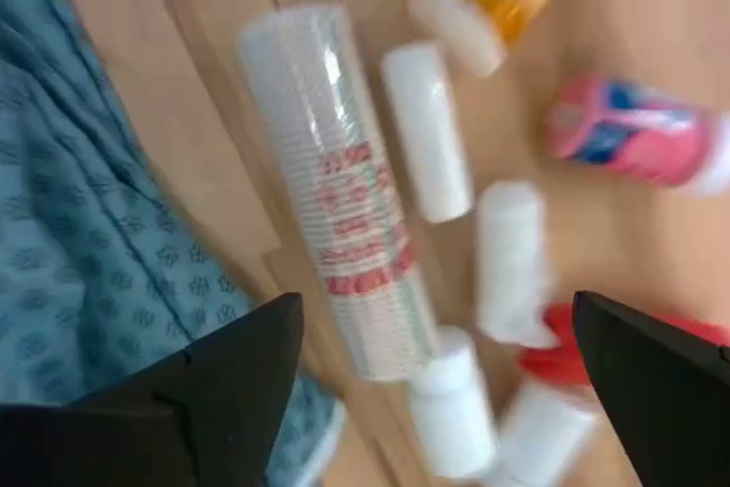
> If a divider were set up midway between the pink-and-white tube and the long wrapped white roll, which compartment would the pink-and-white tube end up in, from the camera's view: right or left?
right
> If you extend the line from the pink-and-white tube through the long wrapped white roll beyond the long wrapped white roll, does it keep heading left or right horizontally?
left
